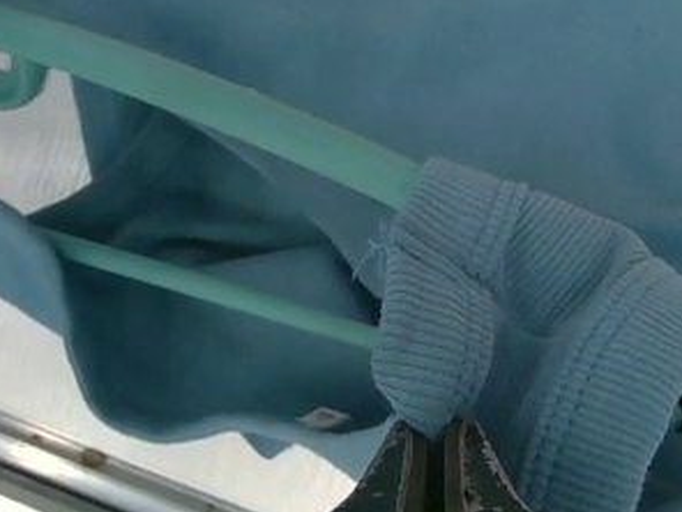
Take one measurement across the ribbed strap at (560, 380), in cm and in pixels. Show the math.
True span ≈ 5.2 cm
Edge pixels: (382, 302), (669, 428)
Span in the image = √((669 - 382)² + (428 - 302)²) = 313 px
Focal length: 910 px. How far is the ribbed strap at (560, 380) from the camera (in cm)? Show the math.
Depth = focal length × true span / span in the image = 910 × 5.2 / 313 = 15.1 cm
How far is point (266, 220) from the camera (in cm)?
29.0
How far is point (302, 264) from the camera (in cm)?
28.1
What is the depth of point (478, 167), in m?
0.280
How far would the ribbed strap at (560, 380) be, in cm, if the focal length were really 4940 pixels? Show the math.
Depth = focal length × true span / span in the image = 4940 × 5.2 / 313 = 82.1 cm
